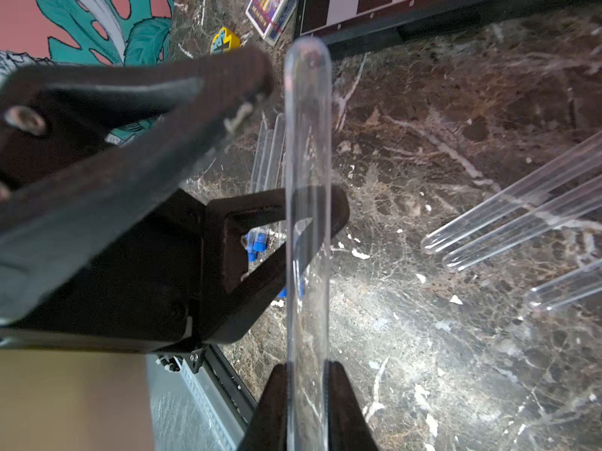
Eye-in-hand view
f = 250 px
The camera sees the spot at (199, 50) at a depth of 0.445 m.
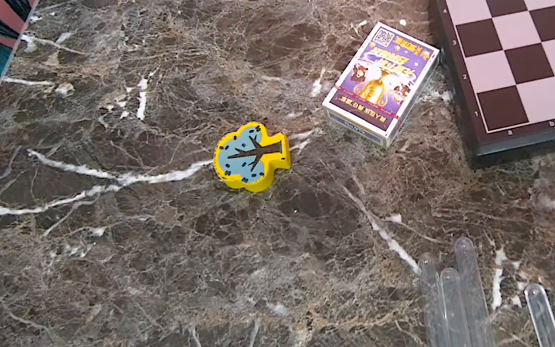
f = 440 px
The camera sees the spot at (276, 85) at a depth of 0.390 m.
